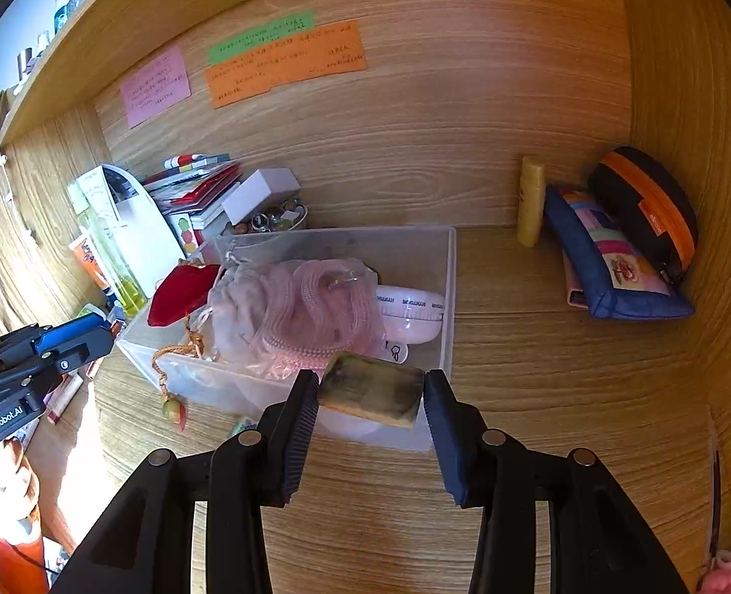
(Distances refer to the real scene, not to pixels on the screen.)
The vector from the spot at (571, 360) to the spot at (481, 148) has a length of 9.8 inches.
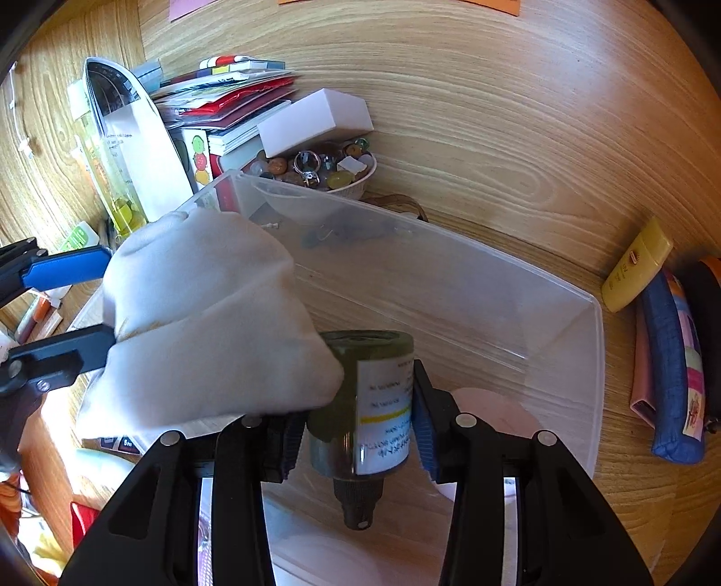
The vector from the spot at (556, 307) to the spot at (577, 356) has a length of 1.2 inches.
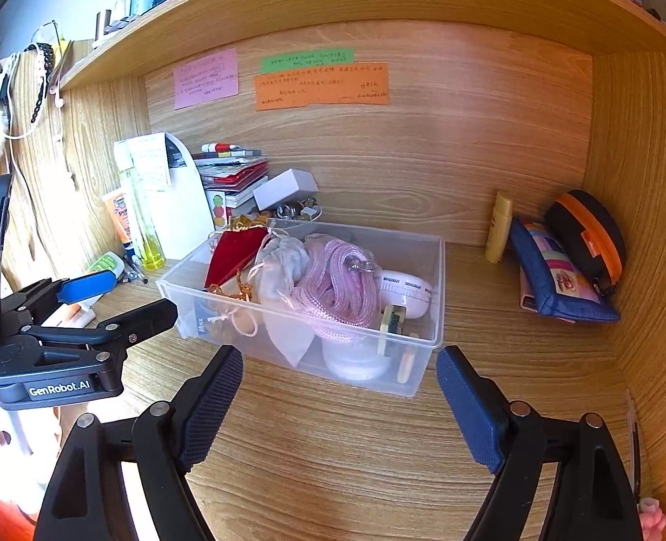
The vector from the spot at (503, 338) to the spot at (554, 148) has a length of 11.6 inches.
